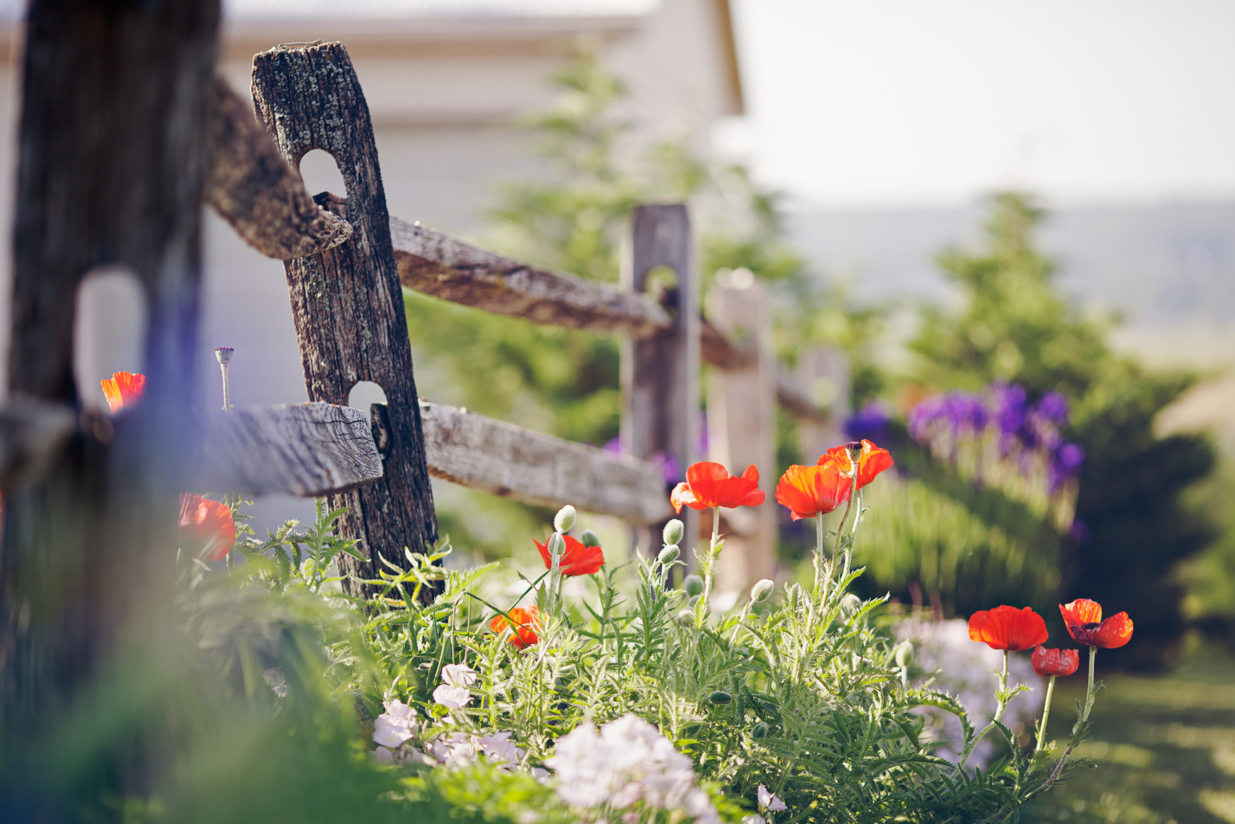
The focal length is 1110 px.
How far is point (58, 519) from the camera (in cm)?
113.0
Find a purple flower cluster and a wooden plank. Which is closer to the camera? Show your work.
Purple flower cluster: pixel (1004, 425), depth ~ 412.5 cm
Wooden plank: pixel (350, 292), depth ~ 169.3 cm
Compare the depths: 169.3 < 412.5
Closer to the camera: wooden plank
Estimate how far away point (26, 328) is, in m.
1.113
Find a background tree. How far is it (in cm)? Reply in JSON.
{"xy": [1102, 422], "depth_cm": 462.9}
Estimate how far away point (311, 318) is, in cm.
170.5
